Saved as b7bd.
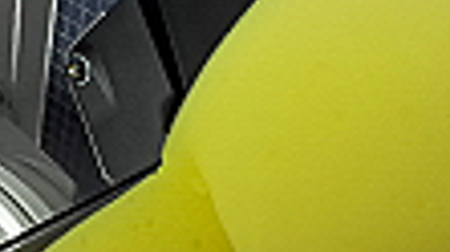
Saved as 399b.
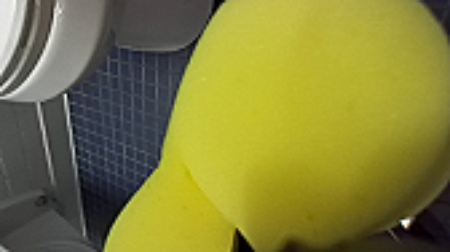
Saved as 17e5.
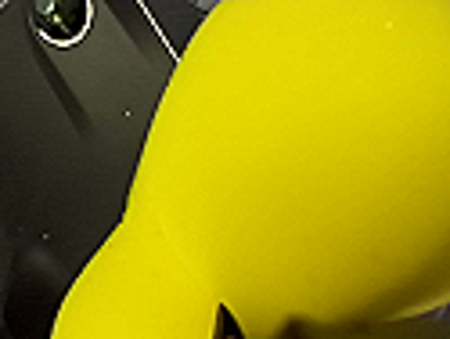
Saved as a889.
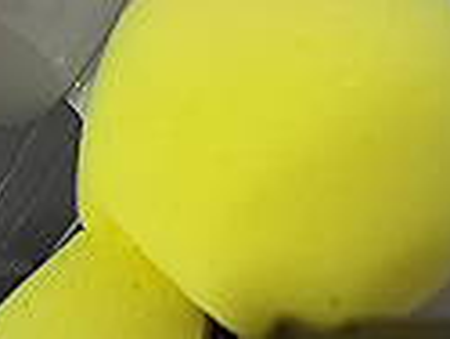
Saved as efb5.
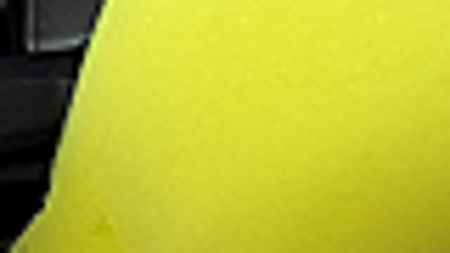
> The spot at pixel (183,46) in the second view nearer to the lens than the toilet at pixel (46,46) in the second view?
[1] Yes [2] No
2
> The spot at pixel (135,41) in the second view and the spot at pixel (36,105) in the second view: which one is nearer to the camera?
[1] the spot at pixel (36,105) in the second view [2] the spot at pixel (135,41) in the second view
2
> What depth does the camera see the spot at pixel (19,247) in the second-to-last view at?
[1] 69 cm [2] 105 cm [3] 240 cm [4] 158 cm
1
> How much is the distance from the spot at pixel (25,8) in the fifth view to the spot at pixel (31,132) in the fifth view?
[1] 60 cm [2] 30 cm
2
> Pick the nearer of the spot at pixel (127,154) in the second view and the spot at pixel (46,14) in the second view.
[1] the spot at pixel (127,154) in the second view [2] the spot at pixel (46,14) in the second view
2
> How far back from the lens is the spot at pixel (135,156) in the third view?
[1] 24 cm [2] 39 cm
1
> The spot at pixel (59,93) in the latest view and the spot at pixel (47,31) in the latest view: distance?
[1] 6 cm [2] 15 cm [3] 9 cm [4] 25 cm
4
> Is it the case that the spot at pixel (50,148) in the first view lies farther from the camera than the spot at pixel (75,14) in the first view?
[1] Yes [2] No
1
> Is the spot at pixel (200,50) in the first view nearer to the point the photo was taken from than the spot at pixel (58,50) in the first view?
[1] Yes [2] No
1
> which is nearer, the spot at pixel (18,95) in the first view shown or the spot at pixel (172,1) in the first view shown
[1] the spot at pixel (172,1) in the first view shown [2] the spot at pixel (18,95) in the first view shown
1
